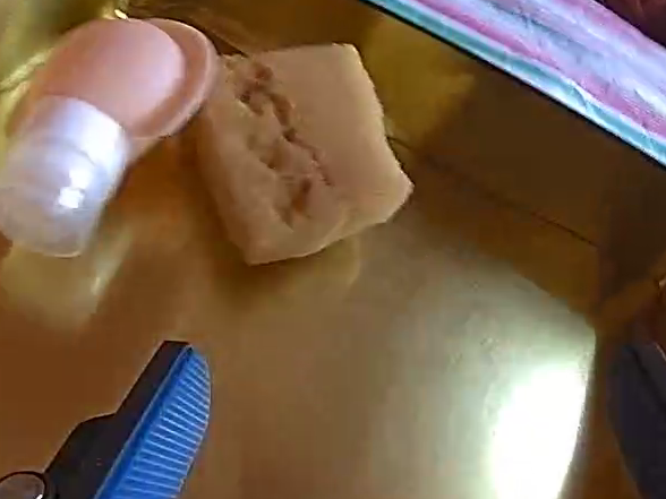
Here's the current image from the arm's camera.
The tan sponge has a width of 6.1 centimetres.
